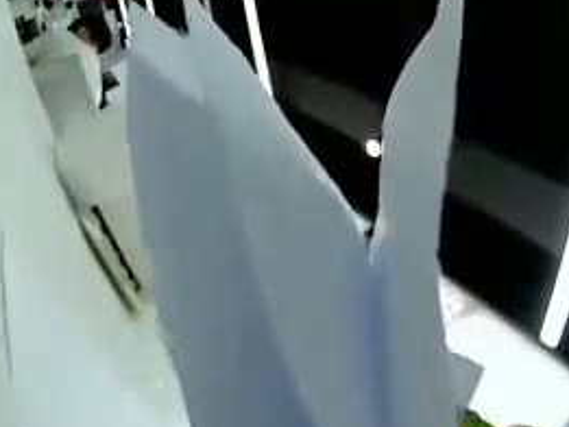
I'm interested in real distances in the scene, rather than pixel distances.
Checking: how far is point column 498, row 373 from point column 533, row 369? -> 0.28 meters.
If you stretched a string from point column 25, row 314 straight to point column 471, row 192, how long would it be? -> 3.17 meters.
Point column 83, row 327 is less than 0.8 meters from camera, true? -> Yes.
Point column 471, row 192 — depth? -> 3.05 meters.
